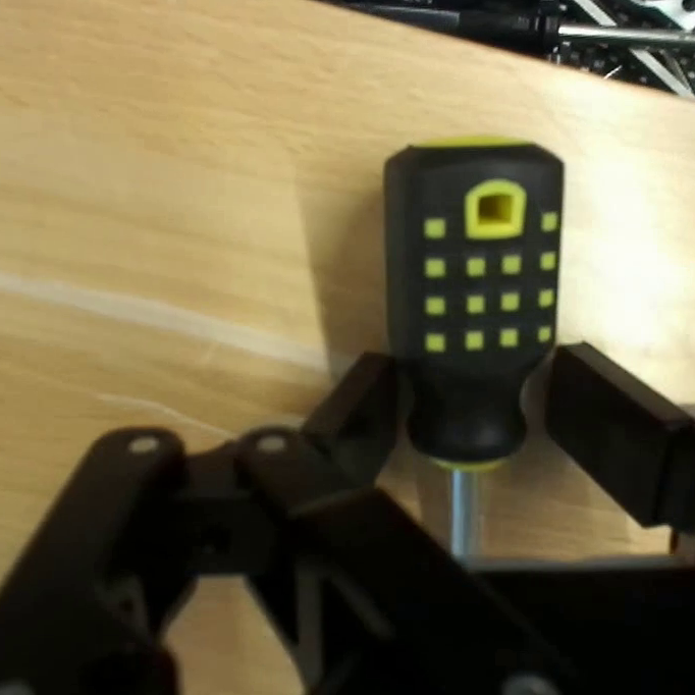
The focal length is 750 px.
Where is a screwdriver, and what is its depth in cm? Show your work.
Pixel: (474, 186)
Edges: (391, 348), (551, 348)
Apparent size = 551 - 391 = 160 px
Real size ≈ 3.2 cm
Distance = focal length · real size / apparent size = 750 · 3.2 / 160 = 15.0 cm
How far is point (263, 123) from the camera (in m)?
0.164
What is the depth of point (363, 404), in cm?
13.8
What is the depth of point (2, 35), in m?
0.157
